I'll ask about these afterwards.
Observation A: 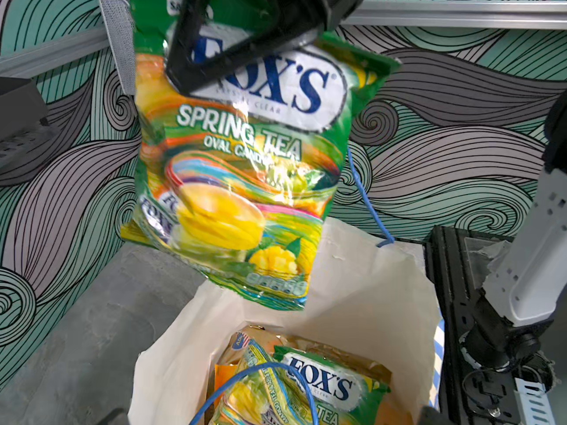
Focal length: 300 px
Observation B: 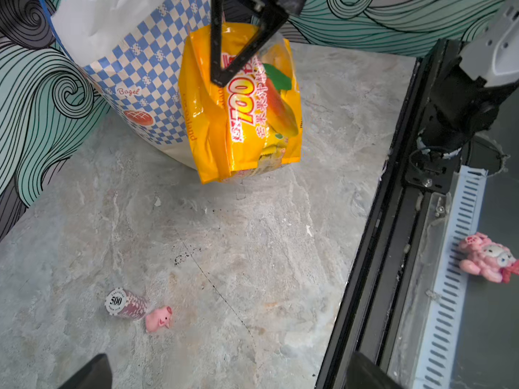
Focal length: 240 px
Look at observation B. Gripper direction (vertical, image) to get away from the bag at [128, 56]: down.
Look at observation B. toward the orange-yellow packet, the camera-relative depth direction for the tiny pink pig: closer
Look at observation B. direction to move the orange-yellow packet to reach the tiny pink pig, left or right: left
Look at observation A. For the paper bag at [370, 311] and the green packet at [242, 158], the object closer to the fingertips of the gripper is the green packet.
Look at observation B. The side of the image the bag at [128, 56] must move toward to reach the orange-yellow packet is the right.
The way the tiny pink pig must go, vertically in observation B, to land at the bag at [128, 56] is up.
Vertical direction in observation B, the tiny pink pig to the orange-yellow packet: up.
